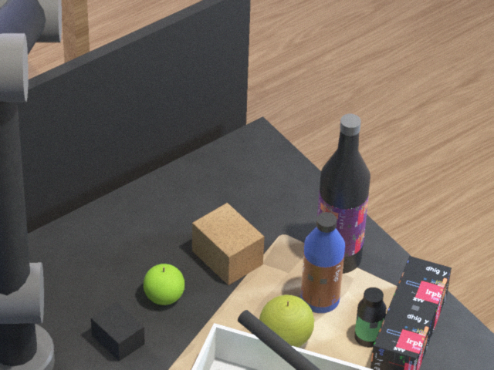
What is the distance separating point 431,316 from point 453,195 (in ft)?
4.65

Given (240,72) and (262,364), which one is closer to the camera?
(262,364)

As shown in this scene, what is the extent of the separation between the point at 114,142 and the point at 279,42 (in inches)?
60.02

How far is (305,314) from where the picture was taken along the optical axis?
266.8 centimetres

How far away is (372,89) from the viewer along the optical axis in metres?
4.31

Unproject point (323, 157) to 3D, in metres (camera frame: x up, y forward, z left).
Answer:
(0.064, 4.144, -0.179)

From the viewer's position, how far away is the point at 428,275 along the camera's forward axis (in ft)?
8.96

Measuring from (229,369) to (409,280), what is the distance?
309 mm

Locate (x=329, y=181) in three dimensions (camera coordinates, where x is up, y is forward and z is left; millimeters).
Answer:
(5, 2688, -124)

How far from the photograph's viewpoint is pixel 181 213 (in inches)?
114.16

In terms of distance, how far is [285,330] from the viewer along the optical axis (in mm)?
2655

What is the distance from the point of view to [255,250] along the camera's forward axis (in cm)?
278.6

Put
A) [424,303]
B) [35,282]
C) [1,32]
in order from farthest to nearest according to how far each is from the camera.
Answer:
[424,303] → [35,282] → [1,32]

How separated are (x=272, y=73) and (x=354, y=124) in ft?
5.68

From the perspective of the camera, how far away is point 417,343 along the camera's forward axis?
2638 mm

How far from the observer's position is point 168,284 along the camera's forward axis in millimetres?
2724

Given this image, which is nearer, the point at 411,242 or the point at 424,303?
the point at 424,303
